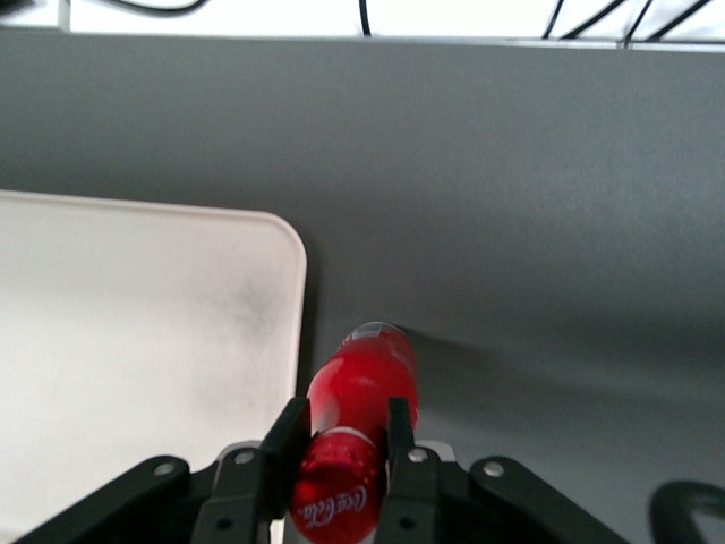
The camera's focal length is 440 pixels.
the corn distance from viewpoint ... not in the image
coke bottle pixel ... 357,414
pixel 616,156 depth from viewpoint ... 282 mm
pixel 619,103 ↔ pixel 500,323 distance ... 163 mm
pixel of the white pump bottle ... not in this picture
